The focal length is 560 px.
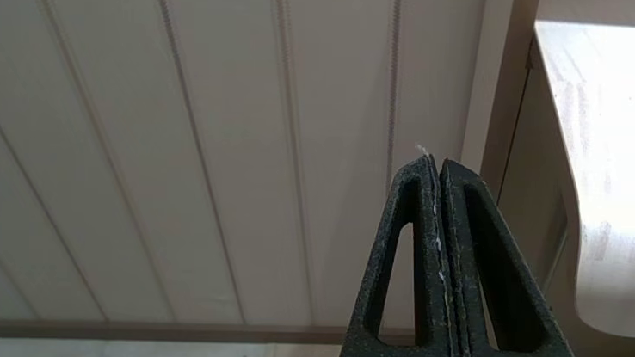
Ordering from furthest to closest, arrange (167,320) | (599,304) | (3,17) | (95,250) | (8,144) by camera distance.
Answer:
(167,320)
(95,250)
(8,144)
(3,17)
(599,304)

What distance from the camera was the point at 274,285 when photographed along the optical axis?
102.6cm

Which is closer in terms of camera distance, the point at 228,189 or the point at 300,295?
the point at 228,189

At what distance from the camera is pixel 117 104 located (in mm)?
749

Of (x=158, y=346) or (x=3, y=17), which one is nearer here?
(x=3, y=17)

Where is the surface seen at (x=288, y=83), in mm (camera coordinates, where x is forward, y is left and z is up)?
(690, 32, 114)

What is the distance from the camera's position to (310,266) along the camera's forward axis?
97.3 centimetres

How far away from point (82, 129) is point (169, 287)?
0.390 meters

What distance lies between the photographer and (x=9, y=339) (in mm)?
1243

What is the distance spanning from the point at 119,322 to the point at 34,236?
286 mm

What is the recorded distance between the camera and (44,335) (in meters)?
1.240

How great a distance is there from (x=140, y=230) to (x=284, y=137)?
13.31 inches

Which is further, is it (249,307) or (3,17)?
(249,307)

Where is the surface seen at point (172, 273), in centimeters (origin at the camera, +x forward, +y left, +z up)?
(103.4, 25.3, -17.2)

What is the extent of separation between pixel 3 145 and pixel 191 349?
21.69 inches

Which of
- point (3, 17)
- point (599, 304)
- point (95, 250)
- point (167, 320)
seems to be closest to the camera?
point (599, 304)

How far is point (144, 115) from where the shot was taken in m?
0.757

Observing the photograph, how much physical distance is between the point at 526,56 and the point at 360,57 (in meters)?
0.236

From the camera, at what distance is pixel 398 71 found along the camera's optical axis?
0.655 meters

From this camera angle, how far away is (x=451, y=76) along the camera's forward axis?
648mm

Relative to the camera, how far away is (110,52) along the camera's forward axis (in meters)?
0.692

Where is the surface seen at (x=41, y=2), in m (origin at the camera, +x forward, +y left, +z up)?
(0.657, 0.297, 0.192)

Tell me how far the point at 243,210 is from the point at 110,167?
19.6 cm
